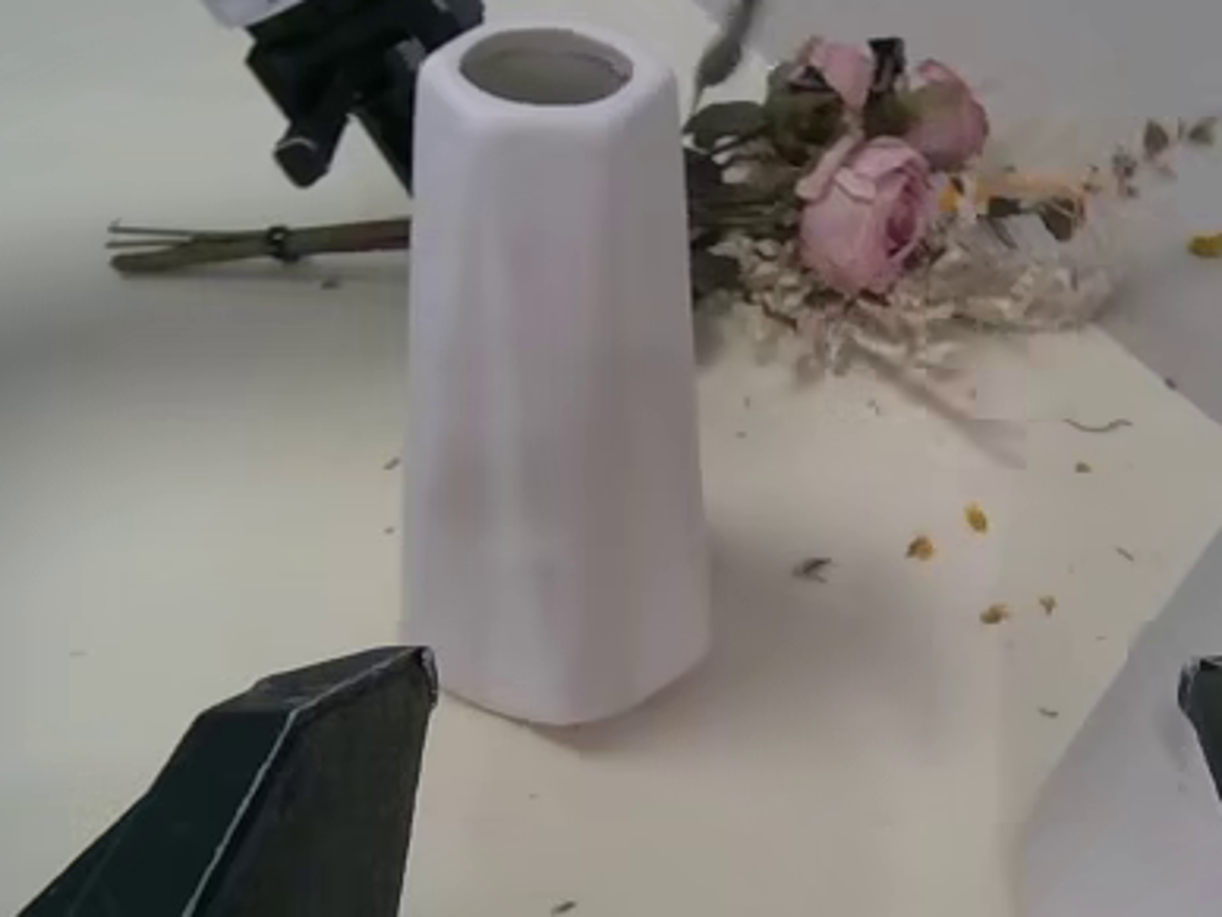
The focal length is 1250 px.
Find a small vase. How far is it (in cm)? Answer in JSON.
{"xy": [552, 483], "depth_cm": 24.7}
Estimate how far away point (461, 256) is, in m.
0.222
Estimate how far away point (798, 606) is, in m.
0.335
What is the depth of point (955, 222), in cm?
45.1
